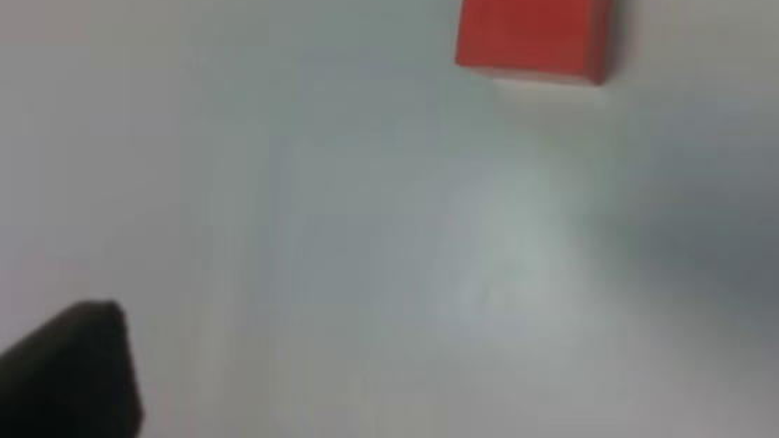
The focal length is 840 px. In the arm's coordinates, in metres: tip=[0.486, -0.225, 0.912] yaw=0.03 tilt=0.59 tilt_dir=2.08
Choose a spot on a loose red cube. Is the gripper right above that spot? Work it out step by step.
Loose red cube: pixel (534, 9)
Going straight down, the gripper lands at: (604, 270)
Gap right in the picture: about -0.017 m
Gap up in the picture: about 0.081 m
Picture right, in the arm's axes = (cos(yaw), sin(yaw)) = (cos(0.03), sin(0.03)) = (1.000, 0.030)
Picture up, in the arm's axes = (-sin(yaw), cos(yaw)) = (-0.030, 1.000)
Move = gap right * picture right + gap up * picture up = -0.017 * (1.000, 0.030) + 0.081 * (-0.030, 1.000) = (-0.019, 0.080) m
Target = tip + move = (0.486, -0.225) + (-0.019, 0.080) = (0.467, -0.145) m
Length of the move = sqrt((-0.019)^2 + 0.080^2) = 0.082 m
Lined up (within 0.02 m)? 0.082 >= 0.02, so no
